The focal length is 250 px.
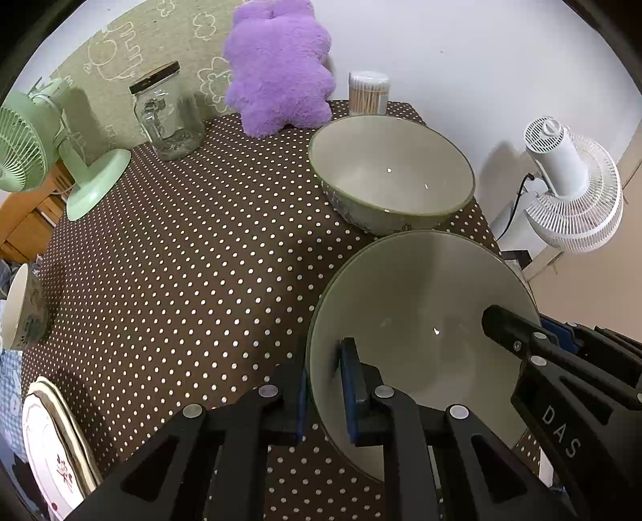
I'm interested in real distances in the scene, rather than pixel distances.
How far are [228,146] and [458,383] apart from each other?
35.3 centimetres

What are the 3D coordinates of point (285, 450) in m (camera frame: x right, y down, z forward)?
(-0.025, 0.115, 0.135)

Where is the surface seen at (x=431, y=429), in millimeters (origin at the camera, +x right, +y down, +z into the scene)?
(33, 47, 61)

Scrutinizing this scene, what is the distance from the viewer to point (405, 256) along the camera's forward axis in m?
0.123

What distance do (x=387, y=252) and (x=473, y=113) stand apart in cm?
47.9

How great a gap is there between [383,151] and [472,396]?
202 mm

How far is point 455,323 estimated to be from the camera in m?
0.135

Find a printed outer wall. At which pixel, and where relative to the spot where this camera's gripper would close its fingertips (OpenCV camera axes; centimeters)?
(376, 219), offset (3.2, -7.1, 1.4)

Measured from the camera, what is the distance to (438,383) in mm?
135

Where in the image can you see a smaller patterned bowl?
(24, 308)

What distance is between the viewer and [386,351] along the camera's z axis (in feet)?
0.447

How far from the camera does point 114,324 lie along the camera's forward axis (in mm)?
174

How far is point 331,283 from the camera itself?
109 mm

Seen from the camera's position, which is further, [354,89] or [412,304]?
[354,89]

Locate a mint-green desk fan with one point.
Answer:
(36, 148)

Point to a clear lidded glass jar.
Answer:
(168,116)

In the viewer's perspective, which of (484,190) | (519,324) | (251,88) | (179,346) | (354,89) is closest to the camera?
(519,324)

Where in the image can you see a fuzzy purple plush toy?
[280,67]

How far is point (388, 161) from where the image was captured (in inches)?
7.60

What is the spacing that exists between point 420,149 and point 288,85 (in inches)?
6.76

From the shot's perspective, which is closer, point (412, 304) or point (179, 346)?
point (412, 304)

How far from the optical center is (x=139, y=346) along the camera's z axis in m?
0.165
